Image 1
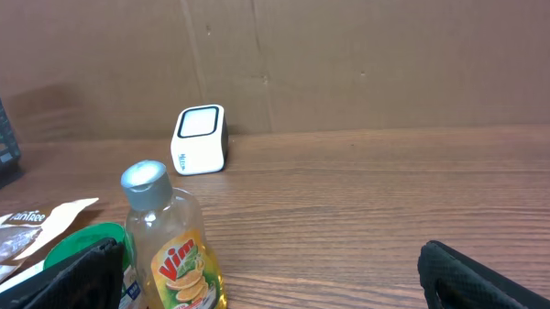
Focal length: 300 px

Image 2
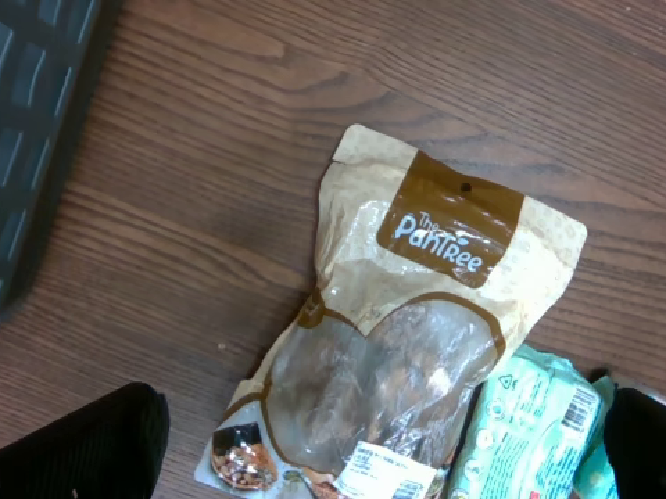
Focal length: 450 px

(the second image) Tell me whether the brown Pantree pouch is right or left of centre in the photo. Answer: right
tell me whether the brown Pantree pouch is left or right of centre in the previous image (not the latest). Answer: left
